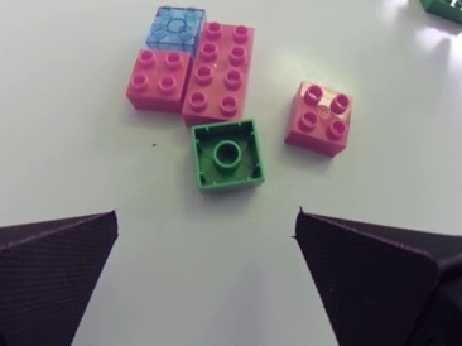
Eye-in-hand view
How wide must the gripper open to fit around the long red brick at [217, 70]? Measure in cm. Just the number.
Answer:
3.0
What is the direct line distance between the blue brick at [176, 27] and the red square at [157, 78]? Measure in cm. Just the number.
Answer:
3.9
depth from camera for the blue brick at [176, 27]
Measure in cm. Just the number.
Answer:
16.6
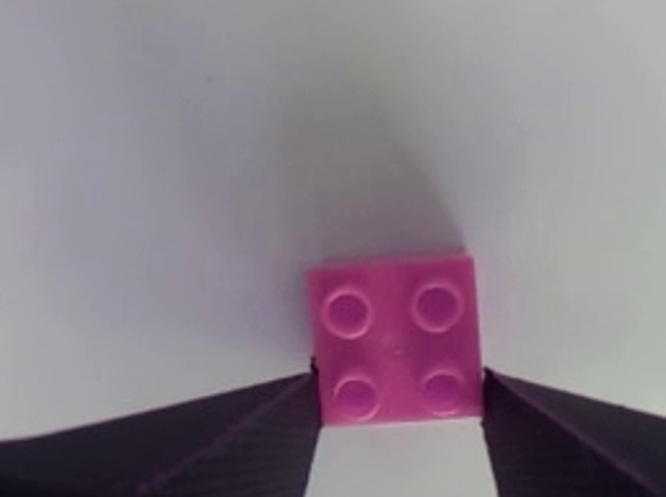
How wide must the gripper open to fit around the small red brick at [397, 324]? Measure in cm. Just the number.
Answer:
3.3
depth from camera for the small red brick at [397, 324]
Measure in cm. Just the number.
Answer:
11.6
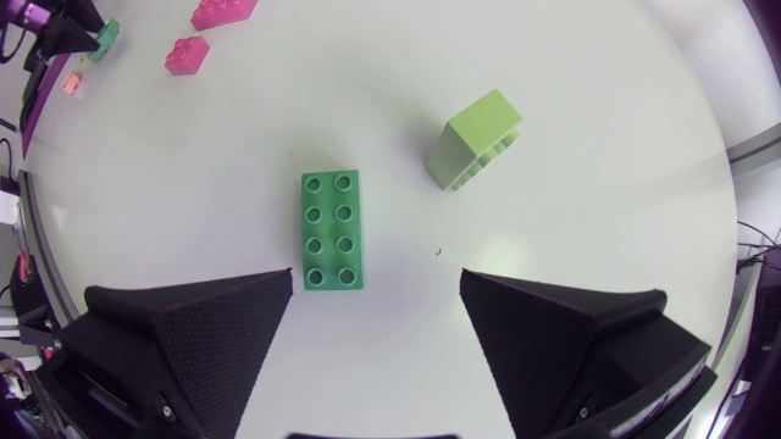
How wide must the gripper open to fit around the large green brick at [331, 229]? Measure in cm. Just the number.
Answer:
3.1
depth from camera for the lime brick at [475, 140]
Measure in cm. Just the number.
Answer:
10.3
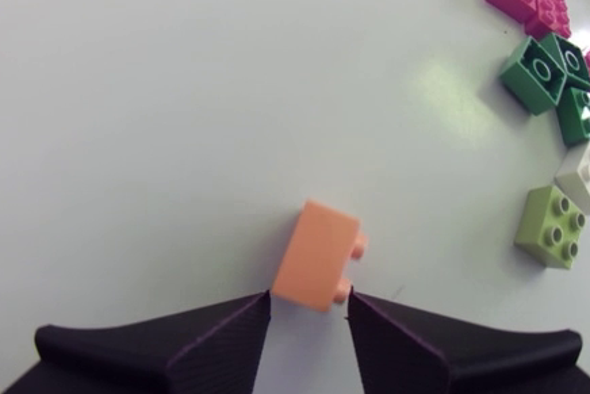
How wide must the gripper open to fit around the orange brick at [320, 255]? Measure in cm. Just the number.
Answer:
1.9
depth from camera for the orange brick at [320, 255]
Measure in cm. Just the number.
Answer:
9.4
